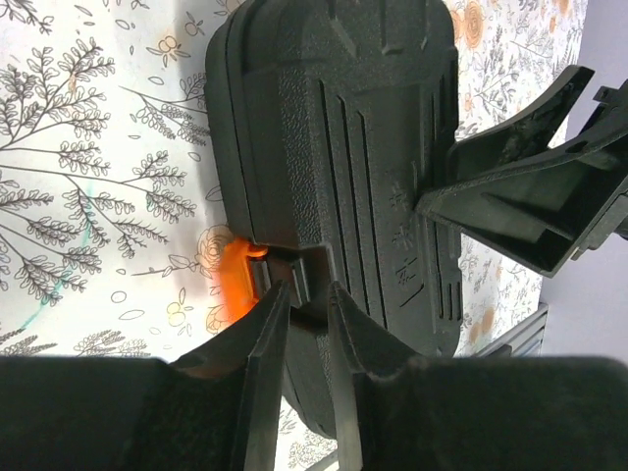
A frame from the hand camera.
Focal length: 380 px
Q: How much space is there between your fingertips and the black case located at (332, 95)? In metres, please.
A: 0.078 metres
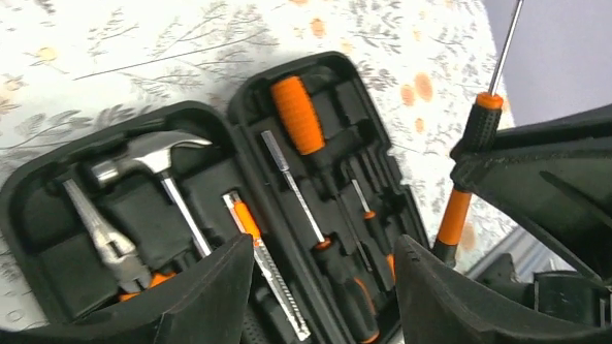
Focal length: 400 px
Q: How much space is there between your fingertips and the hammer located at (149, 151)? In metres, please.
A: 0.151 metres
